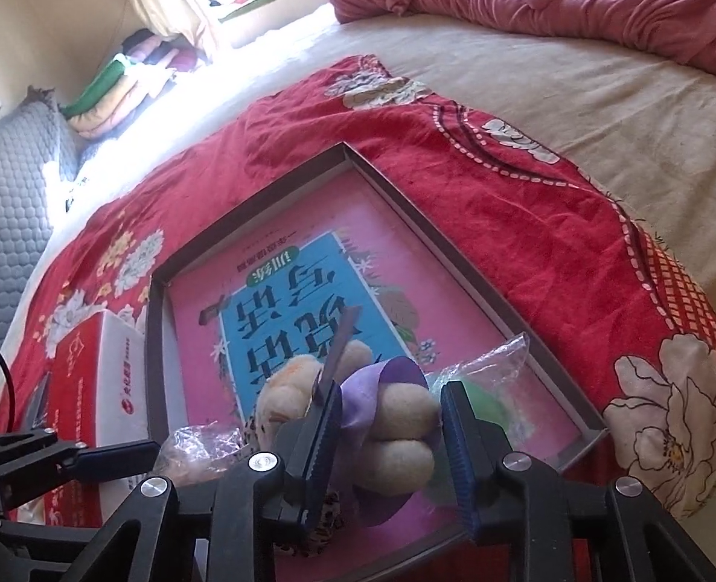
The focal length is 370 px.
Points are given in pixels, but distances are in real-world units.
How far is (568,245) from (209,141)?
628 millimetres

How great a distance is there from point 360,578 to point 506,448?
97 mm

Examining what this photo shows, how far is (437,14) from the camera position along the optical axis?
649 millimetres

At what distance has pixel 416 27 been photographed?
62.9 centimetres

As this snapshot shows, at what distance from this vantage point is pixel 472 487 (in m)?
0.07

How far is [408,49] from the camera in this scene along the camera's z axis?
54.8cm

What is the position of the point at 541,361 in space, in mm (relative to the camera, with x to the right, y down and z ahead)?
(80, 32, 149)

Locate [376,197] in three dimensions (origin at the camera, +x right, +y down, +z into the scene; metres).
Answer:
(0.014, -0.076, 0.296)

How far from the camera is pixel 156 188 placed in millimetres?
576

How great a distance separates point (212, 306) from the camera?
0.987 ft

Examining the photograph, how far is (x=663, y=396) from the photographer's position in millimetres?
127

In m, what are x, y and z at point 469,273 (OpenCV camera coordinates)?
(0.060, -0.009, 0.193)

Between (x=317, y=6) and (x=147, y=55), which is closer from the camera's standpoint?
(x=147, y=55)

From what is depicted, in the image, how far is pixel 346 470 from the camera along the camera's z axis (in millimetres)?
115

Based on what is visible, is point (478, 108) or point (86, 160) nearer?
point (478, 108)

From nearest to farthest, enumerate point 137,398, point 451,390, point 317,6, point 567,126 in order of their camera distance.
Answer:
point 451,390 → point 137,398 → point 567,126 → point 317,6

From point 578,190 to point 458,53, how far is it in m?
0.39

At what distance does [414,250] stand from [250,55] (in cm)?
134.1

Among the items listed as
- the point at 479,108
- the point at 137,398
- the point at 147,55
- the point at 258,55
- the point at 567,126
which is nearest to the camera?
the point at 137,398

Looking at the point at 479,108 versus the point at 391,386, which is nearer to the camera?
the point at 391,386

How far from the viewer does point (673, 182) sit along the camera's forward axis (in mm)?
191

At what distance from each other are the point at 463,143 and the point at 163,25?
8.876 feet

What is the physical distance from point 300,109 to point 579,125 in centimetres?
36.7
